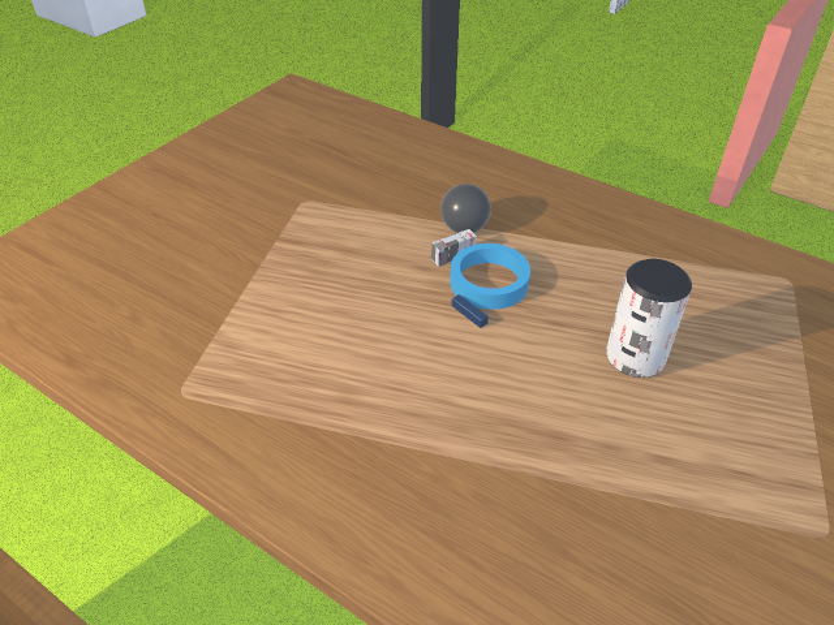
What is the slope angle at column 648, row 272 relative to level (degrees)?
0°

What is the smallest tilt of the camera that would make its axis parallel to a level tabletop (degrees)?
44°

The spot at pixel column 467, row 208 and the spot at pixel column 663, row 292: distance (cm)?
30.4cm

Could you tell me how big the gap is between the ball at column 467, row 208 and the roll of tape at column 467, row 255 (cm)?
3.1cm

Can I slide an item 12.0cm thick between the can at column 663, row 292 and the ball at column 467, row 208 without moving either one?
yes

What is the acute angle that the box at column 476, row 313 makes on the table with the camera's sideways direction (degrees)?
49°

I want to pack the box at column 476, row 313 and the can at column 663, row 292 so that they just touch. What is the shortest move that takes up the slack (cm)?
13.9cm

